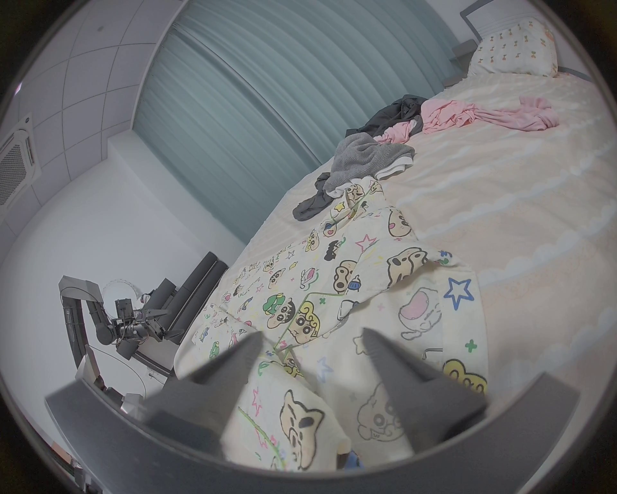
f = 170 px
For the surface at (302, 272) and the surface at (291, 304), how much farther from the camera is the first?
=> approximately 65 mm
Is the surface at (441, 334) more than 200 mm from where the picture was taken?
=> no
Camera distance of the surface at (271, 288)?
=> approximately 335 mm
Depth ordering question: the surface at (363, 177) in front of the surface at (241, 181) relative to the camera?
=> yes
what is distance of the surface at (337, 128) to the camera
=> approximately 1201 mm
Find the distance between the surface at (441, 334) and the surface at (271, 288).
=> approximately 300 mm
